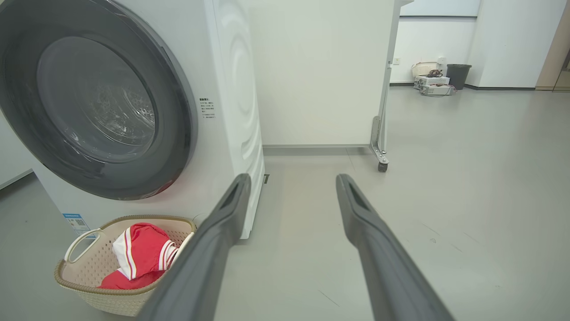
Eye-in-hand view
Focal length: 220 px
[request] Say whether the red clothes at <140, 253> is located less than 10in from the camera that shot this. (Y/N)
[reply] N
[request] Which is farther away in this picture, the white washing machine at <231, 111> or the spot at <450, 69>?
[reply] That would be the spot at <450, 69>.
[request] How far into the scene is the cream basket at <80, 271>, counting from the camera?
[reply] About 50.5cm from the camera.
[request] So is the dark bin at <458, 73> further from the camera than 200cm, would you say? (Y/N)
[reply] Y
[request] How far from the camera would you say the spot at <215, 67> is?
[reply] 43.6cm from the camera.
